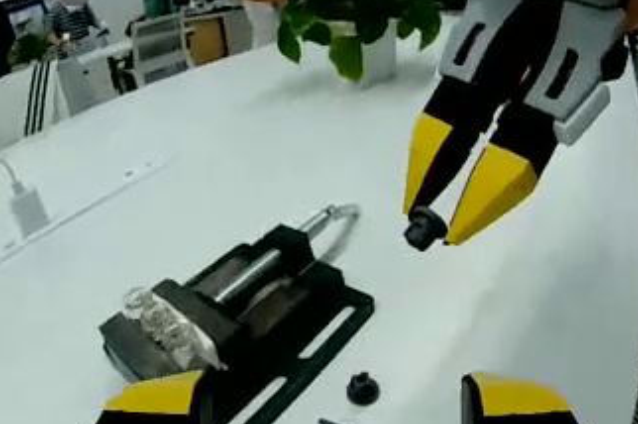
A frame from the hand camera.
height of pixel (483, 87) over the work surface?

153 mm.

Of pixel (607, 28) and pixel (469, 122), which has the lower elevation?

Pixel (469, 122).

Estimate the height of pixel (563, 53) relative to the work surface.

174 mm.

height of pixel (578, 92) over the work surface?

160 mm.

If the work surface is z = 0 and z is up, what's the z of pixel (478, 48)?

170 mm.

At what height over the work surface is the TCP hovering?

98 mm.

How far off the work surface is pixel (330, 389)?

0 mm.

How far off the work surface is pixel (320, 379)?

0 mm.

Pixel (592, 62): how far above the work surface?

172 mm.

